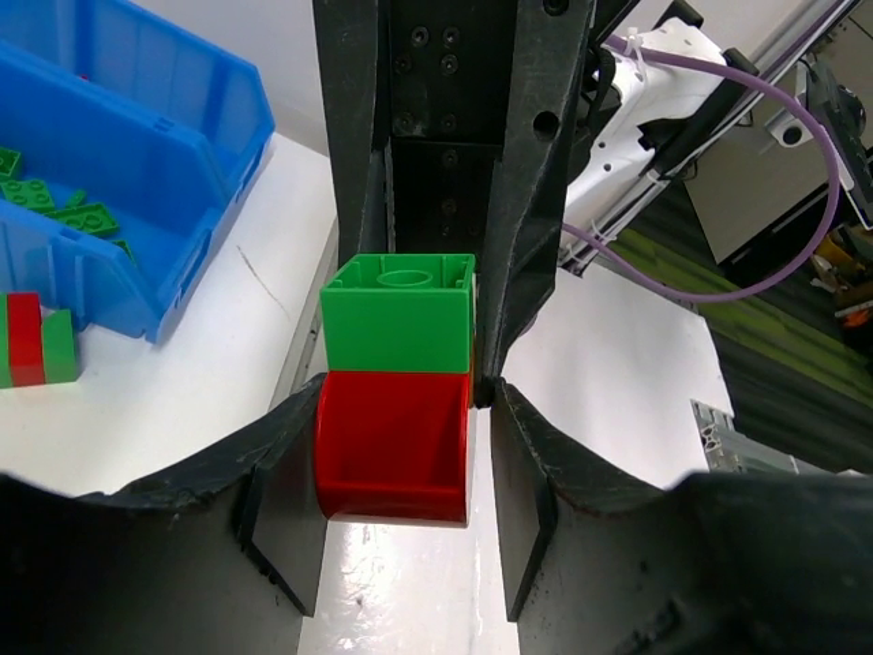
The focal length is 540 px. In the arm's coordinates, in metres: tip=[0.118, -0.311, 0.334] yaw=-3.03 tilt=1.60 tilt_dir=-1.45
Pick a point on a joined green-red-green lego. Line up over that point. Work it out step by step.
Joined green-red-green lego: pixel (396, 310)
Spot straight below the gripper: (414, 392)
Error right in the picture ≈ -0.020 m
Error up in the picture ≈ -0.009 m (as if seen from straight overhead; perspective puts the point's pixel above the landing spot)
Picture right, in the arm's axes = (cos(yaw), sin(yaw)) = (cos(-3.03), sin(-3.03)) = (-0.994, -0.111)
Picture up, in the arm's axes = (-sin(yaw), cos(yaw)) = (0.111, -0.994)
Move = error right × picture right + error up × picture up = -0.020 × (-0.994, -0.111) + (-0.009) × (0.111, -0.994) = (0.019, 0.011) m
Goal = tip + move = (0.118, -0.311) + (0.019, 0.011) = (0.137, -0.300) m
Distance to move = √(0.019² + 0.011²) = 0.022 m
Lined up to begin with (within 0.02 m)? 0.022 ≥ 0.02, so no
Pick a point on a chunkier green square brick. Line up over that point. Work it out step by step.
Chunkier green square brick: pixel (59, 337)
Spot straight below the gripper: (414, 392)
Error right in the picture ≈ -0.168 m
Error up in the picture ≈ 0.168 m
Picture right, in the arm's axes = (cos(yaw), sin(yaw)) = (cos(-3.03), sin(-3.03)) = (-0.994, -0.111)
Picture up, in the arm's axes = (-sin(yaw), cos(yaw)) = (0.111, -0.994)
Move = error right × picture right + error up × picture up = -0.168 × (-0.994, -0.111) + 0.168 × (0.111, -0.994) = (0.186, -0.148) m
Goal = tip + move = (0.118, -0.311) + (0.186, -0.148) = (0.304, -0.459) m
Distance to move = √(0.186² + (-0.148)²) = 0.238 m
Lined up to begin with (within 0.02 m)? 0.238 ≥ 0.02, so no
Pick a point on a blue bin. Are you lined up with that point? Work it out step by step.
Blue bin: pixel (126, 109)
Spot straight below the gripper: (414, 392)
Error right in the picture ≈ -0.188 m
Error up in the picture ≈ 0.340 m
Picture right, in the arm's axes = (cos(yaw), sin(yaw)) = (cos(-3.03), sin(-3.03)) = (-0.994, -0.111)
Picture up, in the arm's axes = (-sin(yaw), cos(yaw)) = (0.111, -0.994)
Move = error right × picture right + error up × picture up = -0.188 × (-0.994, -0.111) + 0.340 × (0.111, -0.994) = (0.225, -0.317) m
Goal = tip + move = (0.118, -0.311) + (0.225, -0.317) = (0.343, -0.628) m
Distance to move = √(0.225² + (-0.317)²) = 0.389 m
Lined up (within 0.02 m)? 0.389 ≥ 0.02, so no
